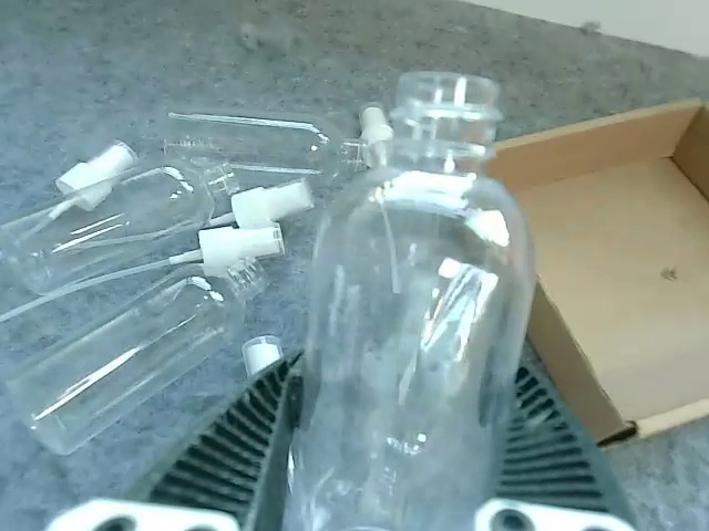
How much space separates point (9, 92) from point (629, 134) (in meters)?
0.40

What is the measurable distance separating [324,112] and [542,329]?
0.20 metres

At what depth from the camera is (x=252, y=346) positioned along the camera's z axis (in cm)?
22.9

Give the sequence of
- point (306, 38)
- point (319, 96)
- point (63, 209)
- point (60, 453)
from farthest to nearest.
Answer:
point (306, 38) → point (319, 96) → point (63, 209) → point (60, 453)

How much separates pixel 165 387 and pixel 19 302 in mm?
94

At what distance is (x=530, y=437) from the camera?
0.399ft

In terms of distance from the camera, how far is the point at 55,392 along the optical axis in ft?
0.75

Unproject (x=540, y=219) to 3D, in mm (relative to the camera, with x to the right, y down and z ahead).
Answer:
(101, -27, 291)

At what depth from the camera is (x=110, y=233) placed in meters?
0.28

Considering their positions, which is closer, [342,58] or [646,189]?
[646,189]

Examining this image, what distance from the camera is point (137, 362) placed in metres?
0.24

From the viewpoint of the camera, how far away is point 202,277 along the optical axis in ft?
0.87

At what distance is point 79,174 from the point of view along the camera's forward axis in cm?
29.6

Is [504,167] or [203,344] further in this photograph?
[504,167]

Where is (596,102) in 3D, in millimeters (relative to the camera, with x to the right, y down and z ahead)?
(161, -115, 352)

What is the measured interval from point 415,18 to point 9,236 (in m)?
0.32

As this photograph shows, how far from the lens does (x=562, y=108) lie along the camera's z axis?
34.7cm

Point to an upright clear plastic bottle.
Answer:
(420, 278)
